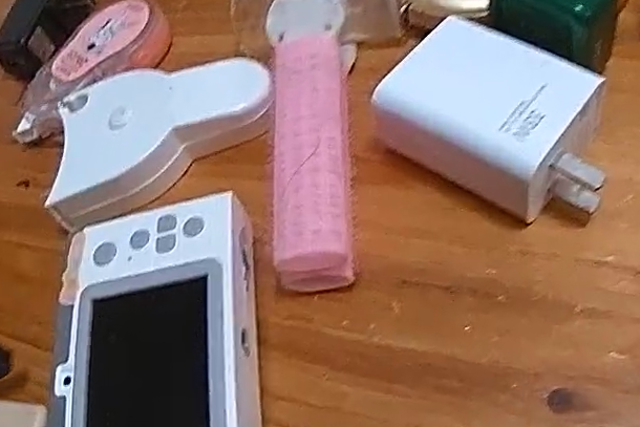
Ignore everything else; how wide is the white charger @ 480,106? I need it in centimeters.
approximately 6.0 centimetres

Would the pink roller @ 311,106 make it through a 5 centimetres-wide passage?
yes

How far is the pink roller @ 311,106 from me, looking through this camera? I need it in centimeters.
approximately 18.6 centimetres

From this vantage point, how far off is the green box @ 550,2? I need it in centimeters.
approximately 17.5 centimetres

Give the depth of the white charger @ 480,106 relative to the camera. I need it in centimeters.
approximately 17.0 centimetres

